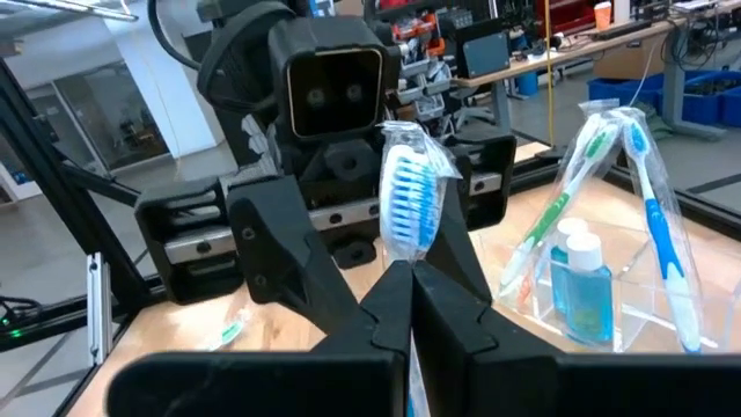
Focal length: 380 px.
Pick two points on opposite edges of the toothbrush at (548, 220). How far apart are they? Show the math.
True size ≈ 18.9 cm
Edge pixels: (499, 297), (611, 125)
Size in pixels = √((611 − 499)² + (297 − 125)²) = 205 px
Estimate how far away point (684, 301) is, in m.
0.263
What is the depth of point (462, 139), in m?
0.188
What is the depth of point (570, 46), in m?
2.116
